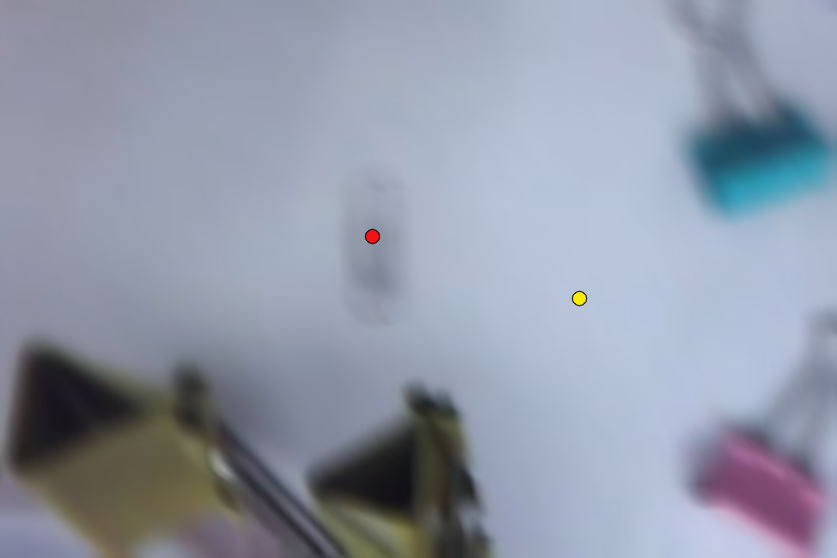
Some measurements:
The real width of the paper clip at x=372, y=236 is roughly 0.012 metres.
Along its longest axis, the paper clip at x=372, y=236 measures 0.028 metres.
